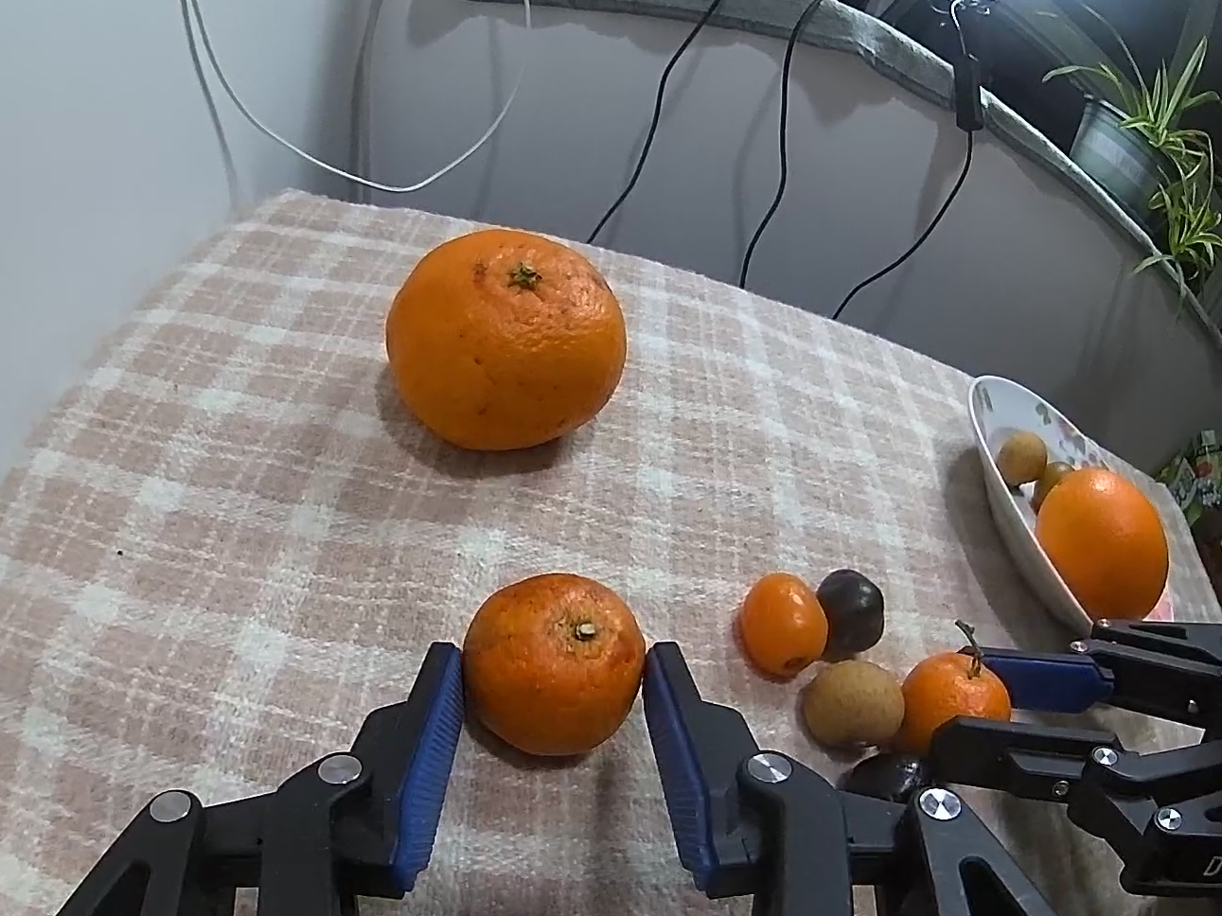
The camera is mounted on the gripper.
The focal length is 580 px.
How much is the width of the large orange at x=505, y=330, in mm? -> 67 millimetres.
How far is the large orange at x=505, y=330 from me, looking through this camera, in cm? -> 14.3 centimetres.
